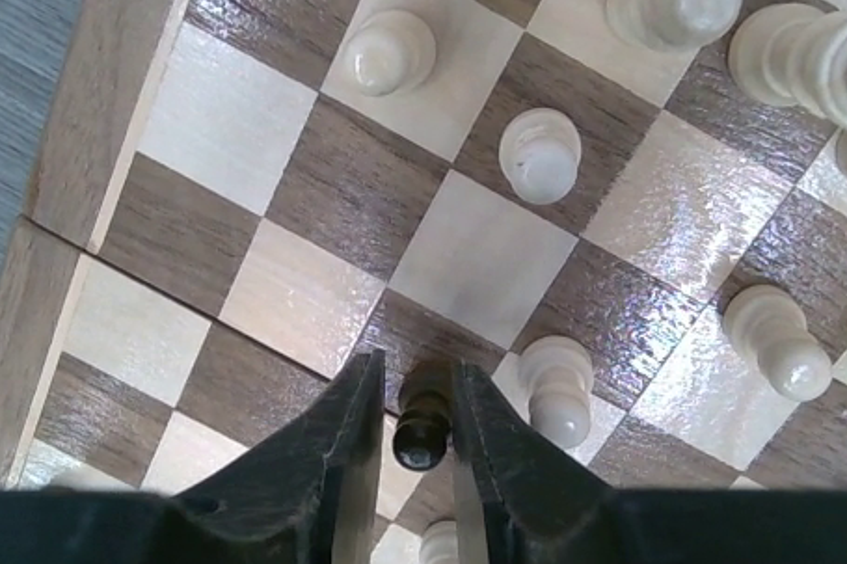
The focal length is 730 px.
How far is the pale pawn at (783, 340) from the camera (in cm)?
14.8
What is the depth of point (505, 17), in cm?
13.7
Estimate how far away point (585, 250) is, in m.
0.151
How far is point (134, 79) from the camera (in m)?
0.150
